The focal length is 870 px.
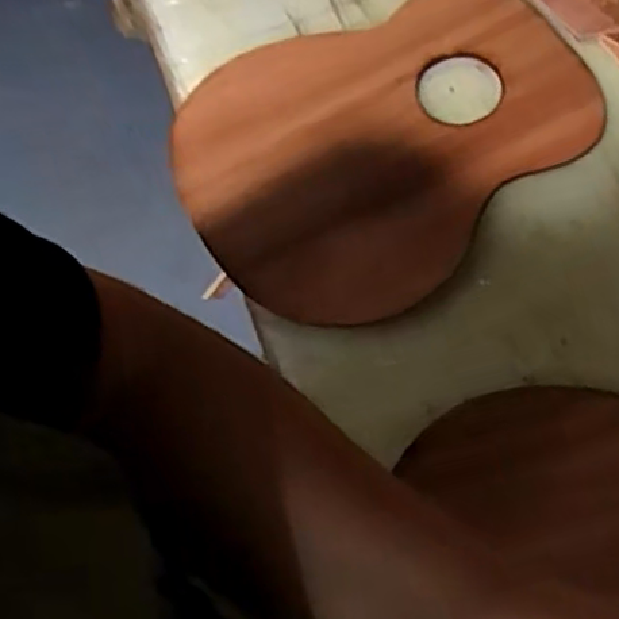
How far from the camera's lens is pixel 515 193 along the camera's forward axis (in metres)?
0.60

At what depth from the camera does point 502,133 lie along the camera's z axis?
613 mm

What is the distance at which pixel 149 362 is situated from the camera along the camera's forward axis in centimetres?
36.1

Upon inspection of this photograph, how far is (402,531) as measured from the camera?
359 mm

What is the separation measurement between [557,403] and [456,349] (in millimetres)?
73

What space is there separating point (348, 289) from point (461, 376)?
97 millimetres

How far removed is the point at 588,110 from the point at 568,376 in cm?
20.6

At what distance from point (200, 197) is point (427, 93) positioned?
0.18 m

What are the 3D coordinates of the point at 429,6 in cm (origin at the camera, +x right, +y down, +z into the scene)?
(9.6, -24.2, 66.6)

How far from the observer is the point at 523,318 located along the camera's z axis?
559 millimetres

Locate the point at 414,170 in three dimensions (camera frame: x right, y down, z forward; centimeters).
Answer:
(7.6, -9.9, 60.9)

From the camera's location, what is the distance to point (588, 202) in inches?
23.15

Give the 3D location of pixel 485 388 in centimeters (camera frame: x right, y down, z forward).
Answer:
(11.4, 5.0, 55.1)

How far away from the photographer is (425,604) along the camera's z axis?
0.35 meters

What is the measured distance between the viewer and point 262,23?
70.1cm

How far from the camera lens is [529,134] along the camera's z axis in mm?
610
